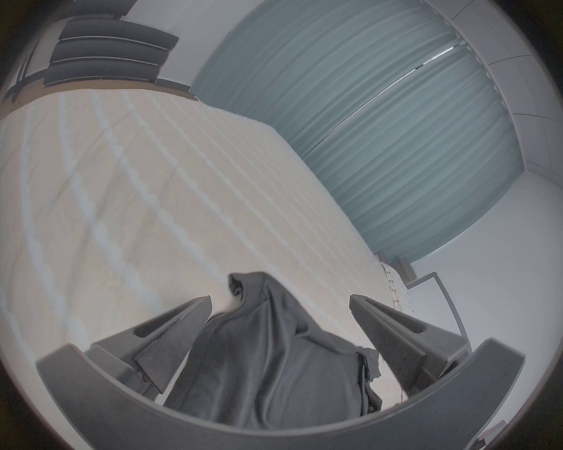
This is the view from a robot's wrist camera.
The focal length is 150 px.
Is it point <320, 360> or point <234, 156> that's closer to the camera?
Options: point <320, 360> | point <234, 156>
point <320, 360>
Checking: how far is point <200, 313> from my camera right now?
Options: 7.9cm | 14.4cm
7.9cm
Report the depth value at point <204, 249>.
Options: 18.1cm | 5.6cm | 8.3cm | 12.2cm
18.1cm
